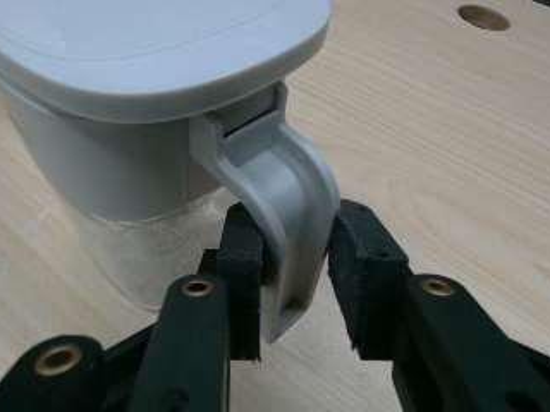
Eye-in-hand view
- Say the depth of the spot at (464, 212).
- 20.7 centimetres
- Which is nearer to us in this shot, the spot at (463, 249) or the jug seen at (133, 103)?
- the jug seen at (133, 103)
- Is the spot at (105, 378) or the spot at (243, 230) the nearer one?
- the spot at (105, 378)
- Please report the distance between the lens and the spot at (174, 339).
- 5.7 centimetres
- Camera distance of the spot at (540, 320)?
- 17.4 centimetres
